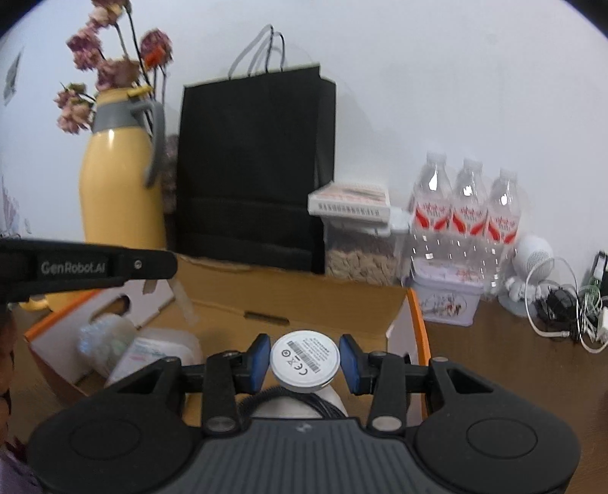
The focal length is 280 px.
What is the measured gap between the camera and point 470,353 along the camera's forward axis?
29.4 cm

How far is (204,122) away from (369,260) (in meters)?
0.34

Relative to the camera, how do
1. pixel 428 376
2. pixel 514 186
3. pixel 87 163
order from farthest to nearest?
pixel 514 186, pixel 87 163, pixel 428 376

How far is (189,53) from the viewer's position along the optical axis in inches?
16.97

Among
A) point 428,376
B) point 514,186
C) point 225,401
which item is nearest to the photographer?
point 225,401

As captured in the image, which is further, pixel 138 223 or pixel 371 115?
pixel 371 115

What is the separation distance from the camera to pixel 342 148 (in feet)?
1.45

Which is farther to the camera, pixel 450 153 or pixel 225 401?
pixel 450 153

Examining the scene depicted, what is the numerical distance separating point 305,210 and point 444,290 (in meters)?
0.22

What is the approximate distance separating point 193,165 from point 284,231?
194mm

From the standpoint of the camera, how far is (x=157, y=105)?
0.29m

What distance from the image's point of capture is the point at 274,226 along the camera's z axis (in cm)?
40.6

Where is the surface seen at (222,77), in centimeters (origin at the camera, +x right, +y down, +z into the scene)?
(-16.2, -38.9, 44.1)

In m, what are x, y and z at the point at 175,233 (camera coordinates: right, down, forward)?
(-0.235, -0.074, 0.475)

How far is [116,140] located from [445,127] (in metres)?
0.50

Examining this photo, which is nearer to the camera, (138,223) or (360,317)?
(360,317)

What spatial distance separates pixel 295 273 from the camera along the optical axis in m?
0.32

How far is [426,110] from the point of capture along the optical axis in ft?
1.22

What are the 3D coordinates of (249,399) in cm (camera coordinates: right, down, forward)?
(-4.4, 9.9, 20.6)

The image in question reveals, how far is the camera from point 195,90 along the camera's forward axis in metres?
0.37

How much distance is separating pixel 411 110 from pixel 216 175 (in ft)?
1.10

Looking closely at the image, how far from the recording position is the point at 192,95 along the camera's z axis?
1.231ft

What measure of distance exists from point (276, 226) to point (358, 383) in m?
0.33
